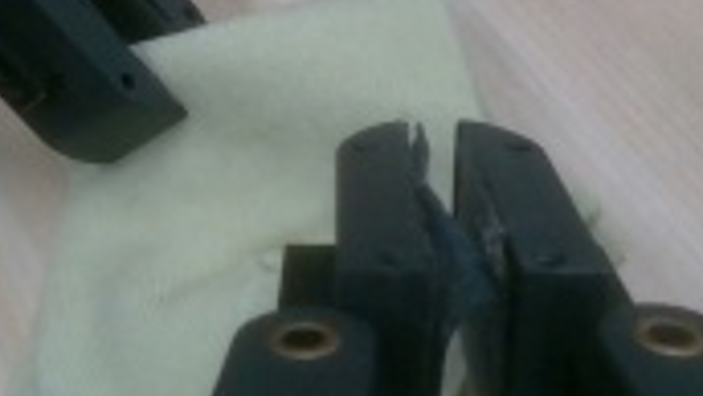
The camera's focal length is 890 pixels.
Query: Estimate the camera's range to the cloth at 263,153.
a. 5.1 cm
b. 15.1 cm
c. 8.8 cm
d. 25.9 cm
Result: b.
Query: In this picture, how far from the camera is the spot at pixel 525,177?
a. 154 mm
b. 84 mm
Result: b.
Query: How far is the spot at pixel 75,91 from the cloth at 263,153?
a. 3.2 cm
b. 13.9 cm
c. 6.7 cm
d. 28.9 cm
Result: a.
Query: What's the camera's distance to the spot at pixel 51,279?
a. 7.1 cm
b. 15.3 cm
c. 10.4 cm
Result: b.
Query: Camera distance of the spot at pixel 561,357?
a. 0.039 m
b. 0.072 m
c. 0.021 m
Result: b.
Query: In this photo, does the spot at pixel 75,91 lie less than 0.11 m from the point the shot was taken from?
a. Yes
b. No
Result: b.
